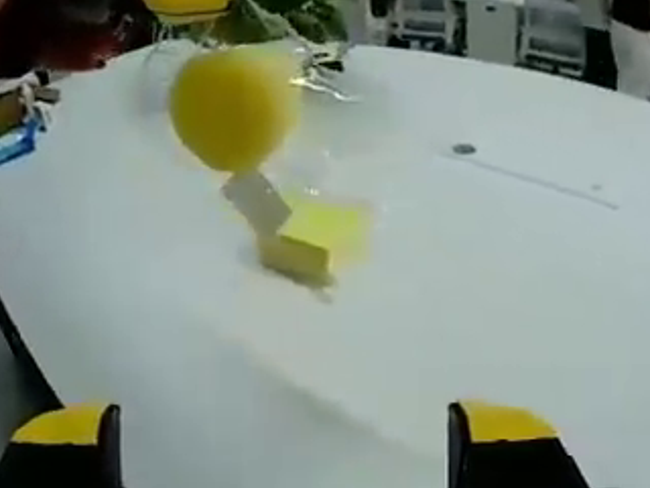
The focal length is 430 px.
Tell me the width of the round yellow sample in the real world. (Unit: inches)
3.0 inches.
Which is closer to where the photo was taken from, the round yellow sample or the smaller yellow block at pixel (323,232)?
The round yellow sample.
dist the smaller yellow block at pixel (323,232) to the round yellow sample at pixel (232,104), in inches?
8.0 inches.
